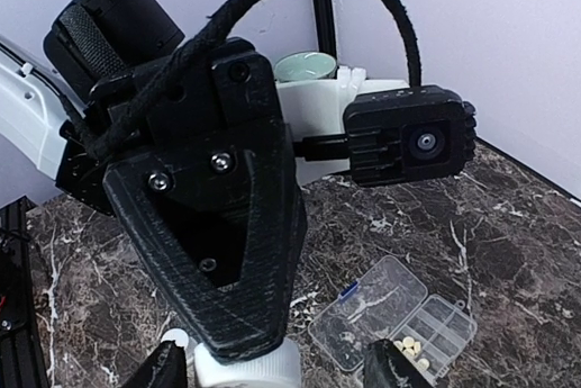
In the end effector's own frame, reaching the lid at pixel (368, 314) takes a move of 10.0 cm to the right, 22.5 cm down and 21.7 cm forward.
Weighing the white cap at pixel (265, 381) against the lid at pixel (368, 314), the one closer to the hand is the white cap.
